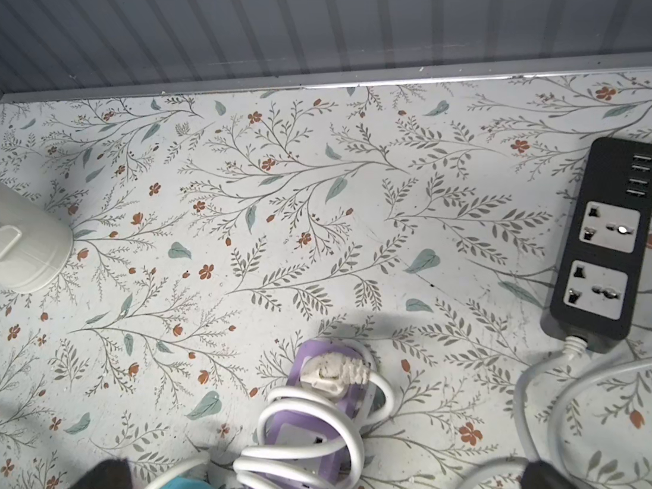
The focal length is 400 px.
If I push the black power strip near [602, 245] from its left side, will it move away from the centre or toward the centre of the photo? away from the centre
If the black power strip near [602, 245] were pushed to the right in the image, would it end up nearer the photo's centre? no
